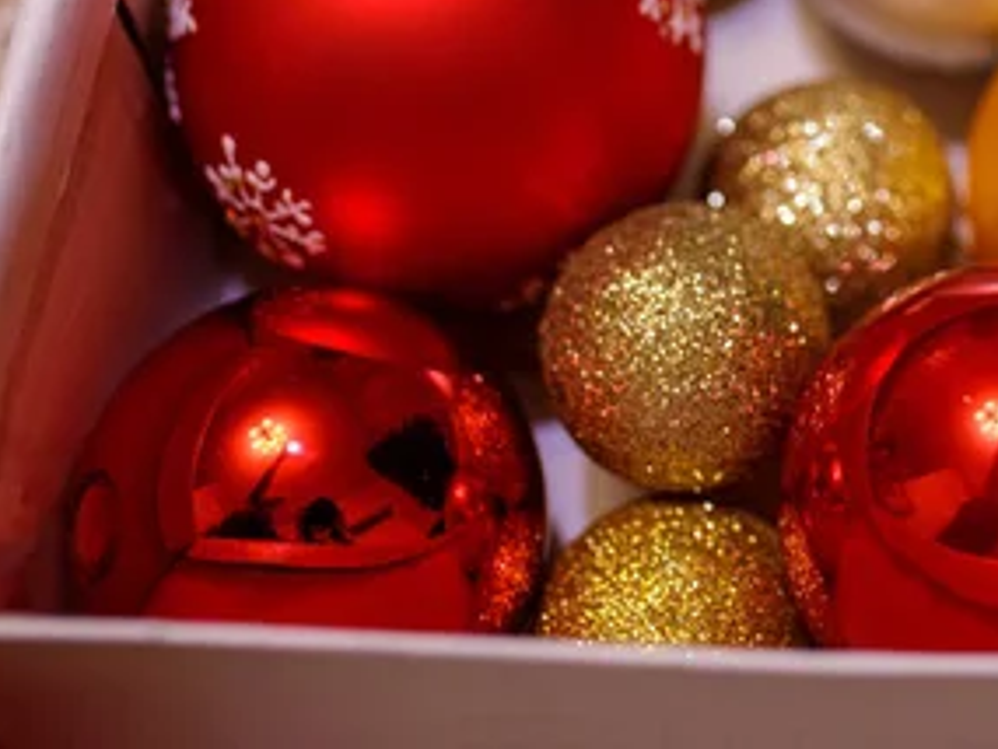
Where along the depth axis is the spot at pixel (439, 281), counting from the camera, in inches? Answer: 18.7
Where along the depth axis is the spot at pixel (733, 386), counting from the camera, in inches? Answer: 17.8
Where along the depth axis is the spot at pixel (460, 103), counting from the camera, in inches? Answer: 18.0
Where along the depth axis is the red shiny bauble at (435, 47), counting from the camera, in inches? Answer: 17.9
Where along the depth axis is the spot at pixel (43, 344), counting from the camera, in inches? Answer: 17.7
